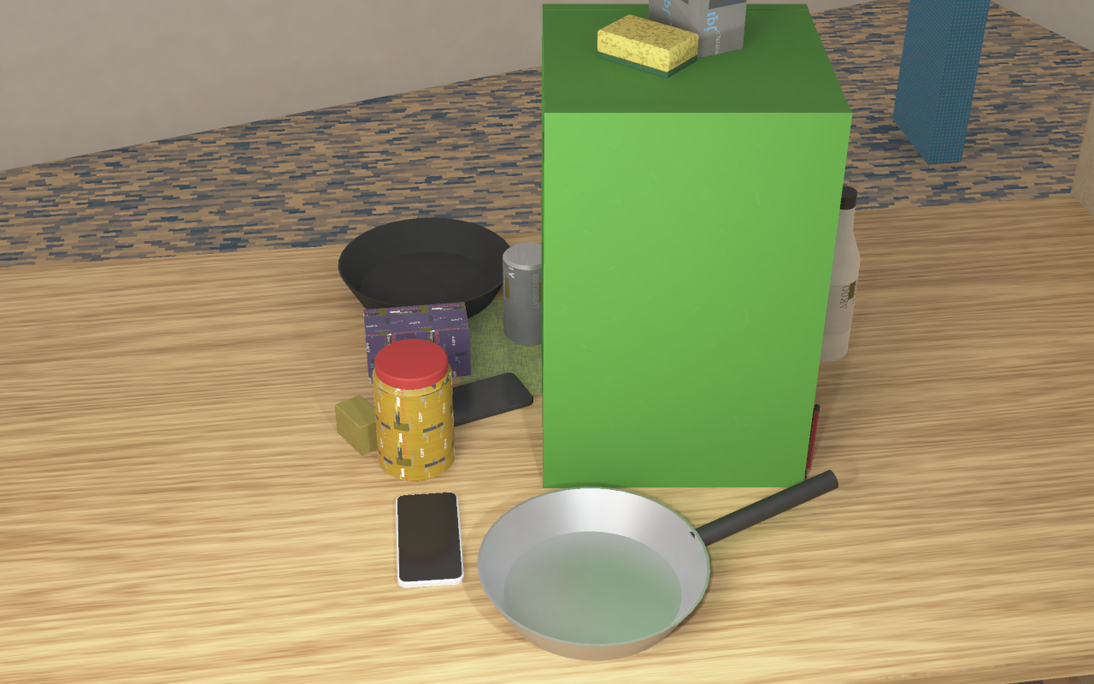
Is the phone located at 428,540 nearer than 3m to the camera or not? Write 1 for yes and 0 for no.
1

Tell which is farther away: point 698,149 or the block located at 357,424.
block located at 357,424

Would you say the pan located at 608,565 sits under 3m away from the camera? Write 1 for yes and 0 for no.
1

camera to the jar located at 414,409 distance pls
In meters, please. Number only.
1.63

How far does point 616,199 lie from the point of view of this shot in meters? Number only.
1.48

